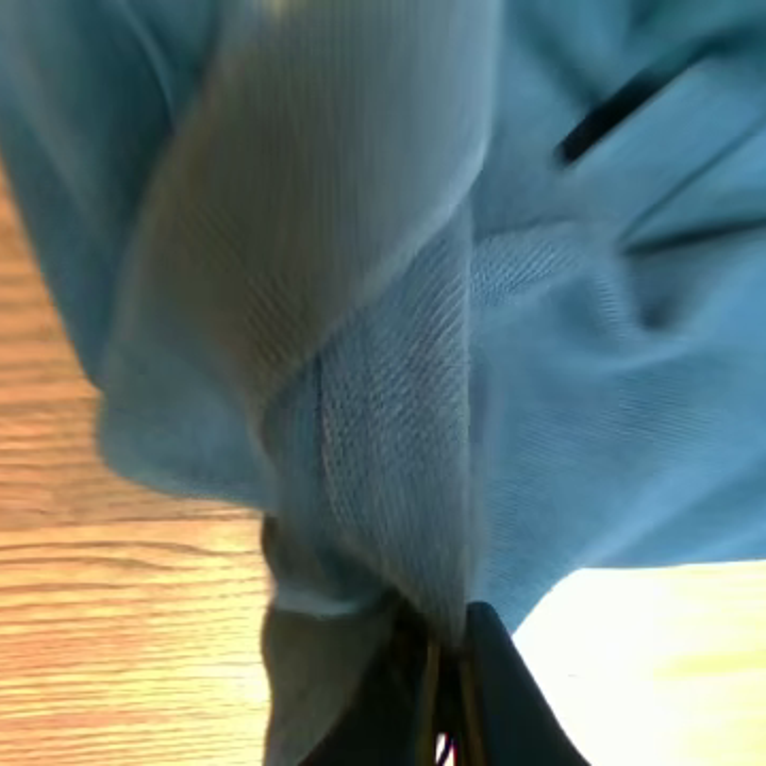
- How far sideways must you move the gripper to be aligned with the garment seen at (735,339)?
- Maybe 84 mm right.
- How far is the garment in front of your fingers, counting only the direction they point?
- Estimated 118 mm.
